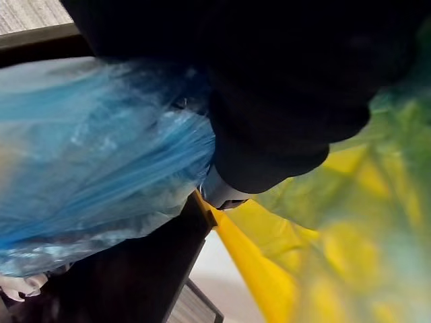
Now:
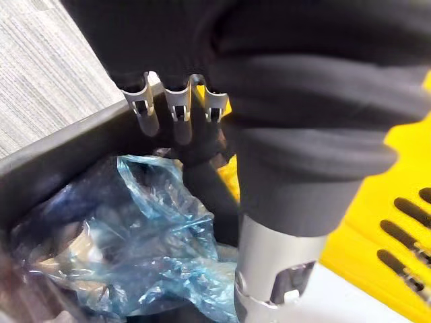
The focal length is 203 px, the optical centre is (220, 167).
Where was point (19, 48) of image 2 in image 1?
out of view
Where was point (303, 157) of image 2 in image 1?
moved
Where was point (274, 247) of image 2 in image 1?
moved
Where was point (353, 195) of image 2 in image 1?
moved
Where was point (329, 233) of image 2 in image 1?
moved
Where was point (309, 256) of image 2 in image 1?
moved
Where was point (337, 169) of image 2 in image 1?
moved
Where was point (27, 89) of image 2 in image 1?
out of view
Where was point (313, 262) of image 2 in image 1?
moved
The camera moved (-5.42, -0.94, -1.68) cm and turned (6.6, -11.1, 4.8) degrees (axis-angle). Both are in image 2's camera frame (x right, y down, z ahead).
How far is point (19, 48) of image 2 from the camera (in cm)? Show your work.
Same point in image 1: out of view, so can't triangulate
Depth ≈ 55.8 cm
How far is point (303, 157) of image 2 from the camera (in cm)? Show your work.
Same point in image 1: it moved, so can't triangulate
Depth ≈ 6.2 cm
